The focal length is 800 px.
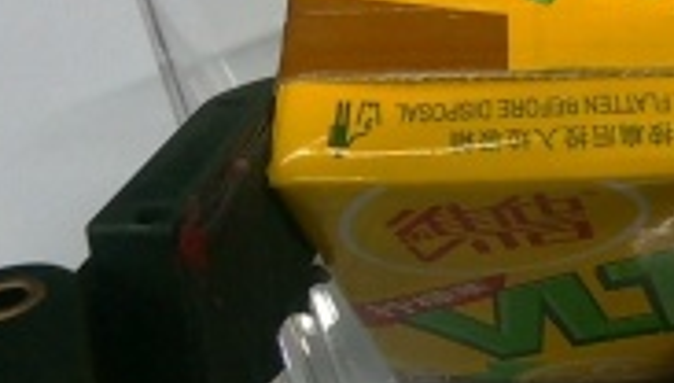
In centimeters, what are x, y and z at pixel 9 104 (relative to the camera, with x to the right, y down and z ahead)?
(-9.0, -2.5, 24.3)

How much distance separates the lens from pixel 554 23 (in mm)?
75

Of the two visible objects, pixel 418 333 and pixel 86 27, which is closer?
pixel 418 333

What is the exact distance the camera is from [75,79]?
243 mm

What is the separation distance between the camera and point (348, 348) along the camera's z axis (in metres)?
0.188

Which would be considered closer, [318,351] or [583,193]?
[583,193]

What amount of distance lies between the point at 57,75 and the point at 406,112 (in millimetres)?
192

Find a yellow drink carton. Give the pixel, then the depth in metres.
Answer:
(576, 145), 0.070 metres

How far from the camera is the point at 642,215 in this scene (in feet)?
0.247

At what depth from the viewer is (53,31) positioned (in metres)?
0.253

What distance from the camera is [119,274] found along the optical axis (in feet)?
0.228

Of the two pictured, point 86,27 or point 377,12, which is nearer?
point 377,12

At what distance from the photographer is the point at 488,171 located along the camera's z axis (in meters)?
0.071

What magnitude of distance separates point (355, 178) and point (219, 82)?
16.1 cm

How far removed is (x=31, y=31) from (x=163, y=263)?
8.22 inches

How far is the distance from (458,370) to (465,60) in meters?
0.086

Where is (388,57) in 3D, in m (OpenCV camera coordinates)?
(0.005, -0.013, 0.077)

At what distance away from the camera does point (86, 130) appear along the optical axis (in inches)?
9.20
